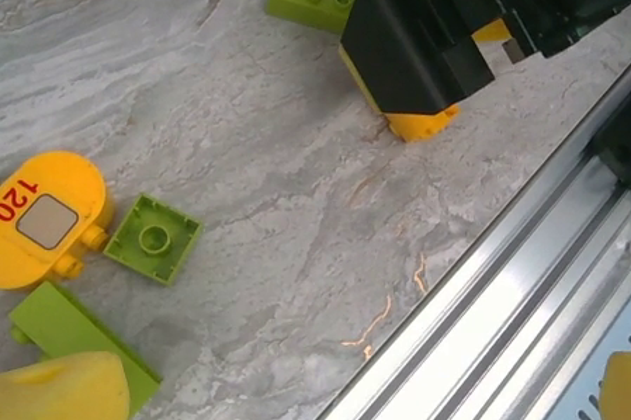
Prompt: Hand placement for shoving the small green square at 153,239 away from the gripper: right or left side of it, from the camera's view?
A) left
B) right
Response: B

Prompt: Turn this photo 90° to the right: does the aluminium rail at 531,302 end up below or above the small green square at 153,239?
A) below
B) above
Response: A

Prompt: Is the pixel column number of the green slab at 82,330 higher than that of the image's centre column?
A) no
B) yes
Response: A

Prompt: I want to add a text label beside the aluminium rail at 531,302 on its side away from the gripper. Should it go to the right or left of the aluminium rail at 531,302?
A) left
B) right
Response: B

